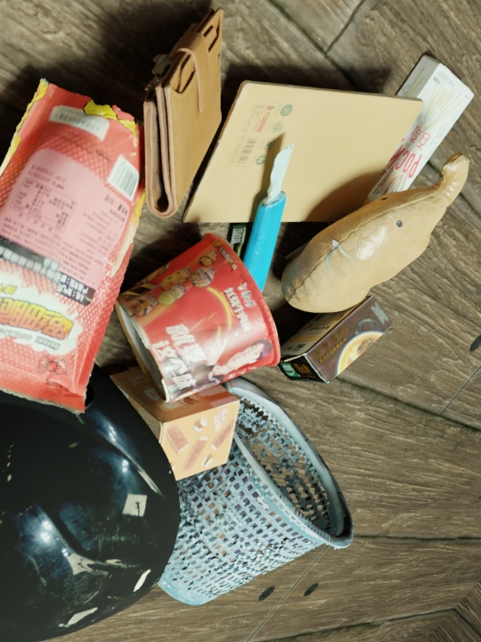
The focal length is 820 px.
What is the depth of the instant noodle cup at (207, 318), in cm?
74.4
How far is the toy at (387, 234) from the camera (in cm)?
81.7
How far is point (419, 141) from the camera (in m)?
0.836
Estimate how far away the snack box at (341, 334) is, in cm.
91.9
